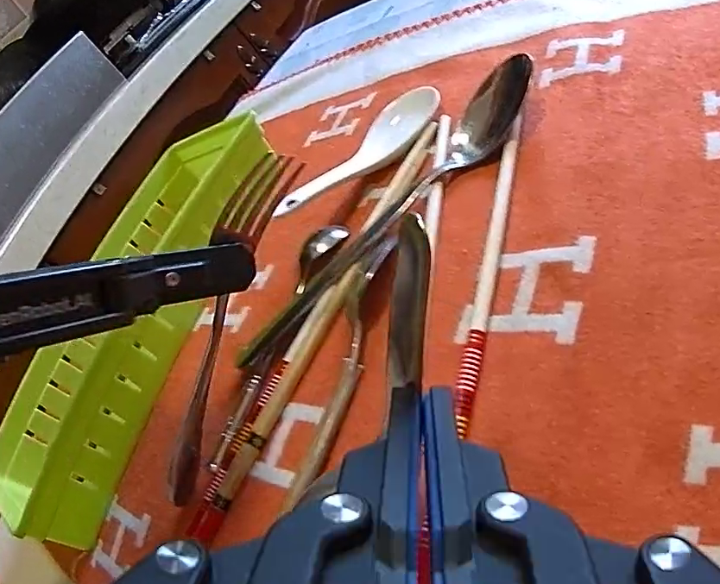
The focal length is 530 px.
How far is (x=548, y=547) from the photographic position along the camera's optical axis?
2.66 inches

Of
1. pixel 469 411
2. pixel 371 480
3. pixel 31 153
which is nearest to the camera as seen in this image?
pixel 371 480

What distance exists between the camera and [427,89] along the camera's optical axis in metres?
0.287

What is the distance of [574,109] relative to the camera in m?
0.221

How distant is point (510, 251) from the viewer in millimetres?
196

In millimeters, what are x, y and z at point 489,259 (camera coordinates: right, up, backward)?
(48, 12, -195)

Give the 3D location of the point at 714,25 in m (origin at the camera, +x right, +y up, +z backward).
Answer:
(0.176, 0.134, -0.197)

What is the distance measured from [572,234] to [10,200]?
1.685 feet

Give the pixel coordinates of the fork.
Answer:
(253, 197)

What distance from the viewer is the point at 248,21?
0.656 m

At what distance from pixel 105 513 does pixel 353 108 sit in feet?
0.987

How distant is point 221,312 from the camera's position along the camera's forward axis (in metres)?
0.283

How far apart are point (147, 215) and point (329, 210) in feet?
0.588

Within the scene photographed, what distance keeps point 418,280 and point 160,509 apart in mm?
188

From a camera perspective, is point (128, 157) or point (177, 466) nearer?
point (177, 466)

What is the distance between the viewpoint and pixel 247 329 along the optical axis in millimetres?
267

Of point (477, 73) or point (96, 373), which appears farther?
point (477, 73)

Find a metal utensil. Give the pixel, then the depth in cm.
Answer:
(408, 300), 11.6 cm

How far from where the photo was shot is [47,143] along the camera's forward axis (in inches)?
18.91
